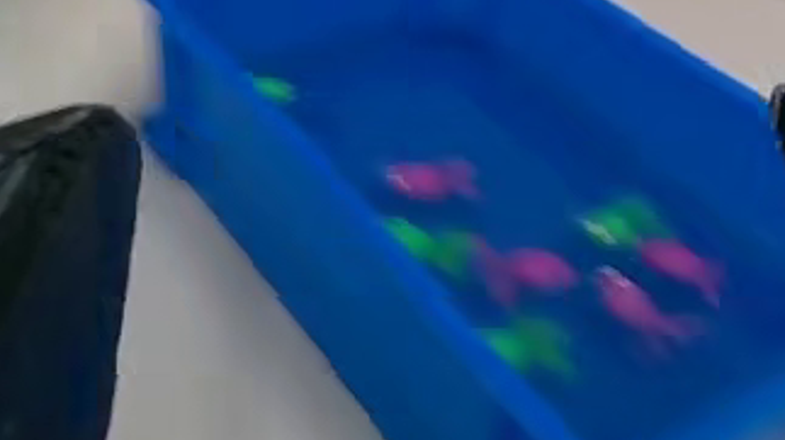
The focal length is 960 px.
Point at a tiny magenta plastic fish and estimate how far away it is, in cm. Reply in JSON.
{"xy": [620, 295], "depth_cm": 34.1}
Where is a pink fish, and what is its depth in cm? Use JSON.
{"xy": [669, 258], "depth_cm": 36.0}
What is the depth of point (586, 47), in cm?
43.0
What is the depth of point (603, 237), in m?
0.367
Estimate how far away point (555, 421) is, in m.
0.226
